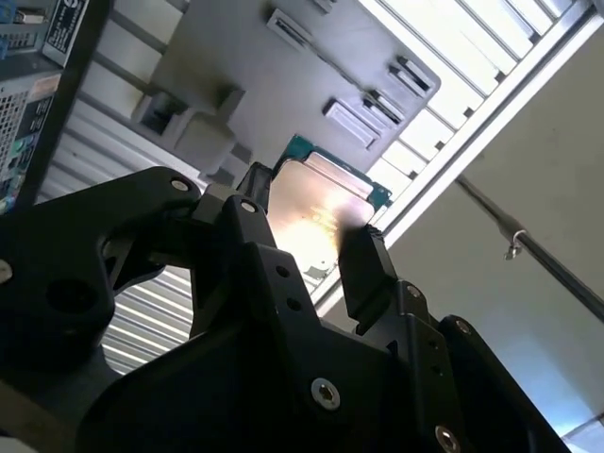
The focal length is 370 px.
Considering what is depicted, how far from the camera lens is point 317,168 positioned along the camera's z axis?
13.5 centimetres

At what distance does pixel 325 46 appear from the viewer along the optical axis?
32.4cm

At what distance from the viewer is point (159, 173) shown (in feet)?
0.347

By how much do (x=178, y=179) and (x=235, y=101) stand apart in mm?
240

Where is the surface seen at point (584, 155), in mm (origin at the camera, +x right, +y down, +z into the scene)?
(973, -243, 1268)

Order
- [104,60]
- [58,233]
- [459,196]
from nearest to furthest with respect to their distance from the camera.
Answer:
[58,233], [104,60], [459,196]

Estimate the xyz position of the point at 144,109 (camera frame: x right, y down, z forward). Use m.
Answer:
(-0.129, -0.097, 0.307)

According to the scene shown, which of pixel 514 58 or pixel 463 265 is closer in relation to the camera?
pixel 514 58

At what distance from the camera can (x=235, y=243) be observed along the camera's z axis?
3.74 inches

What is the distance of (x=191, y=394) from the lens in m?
0.061

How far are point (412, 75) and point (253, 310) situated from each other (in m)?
0.300

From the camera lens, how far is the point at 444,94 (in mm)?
355

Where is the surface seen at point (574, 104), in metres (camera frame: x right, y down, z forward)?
(0.872, -0.389, 1.179)

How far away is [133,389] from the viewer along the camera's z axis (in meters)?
0.058

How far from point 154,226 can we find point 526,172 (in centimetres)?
145.8

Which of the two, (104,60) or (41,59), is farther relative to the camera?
(104,60)

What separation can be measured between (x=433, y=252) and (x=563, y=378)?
45.66 inches

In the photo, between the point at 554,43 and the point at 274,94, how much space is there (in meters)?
0.259

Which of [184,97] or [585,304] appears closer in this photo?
[184,97]

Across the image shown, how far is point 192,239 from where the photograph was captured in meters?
0.102

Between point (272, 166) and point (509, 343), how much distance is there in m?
1.786

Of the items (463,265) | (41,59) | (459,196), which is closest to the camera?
(41,59)

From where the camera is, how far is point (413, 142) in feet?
1.239
